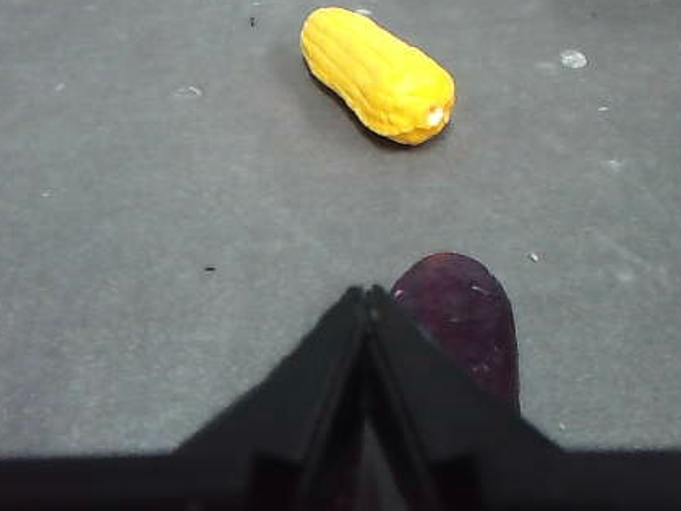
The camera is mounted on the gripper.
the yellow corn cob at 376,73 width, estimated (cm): 4.6
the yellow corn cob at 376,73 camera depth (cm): 36.4
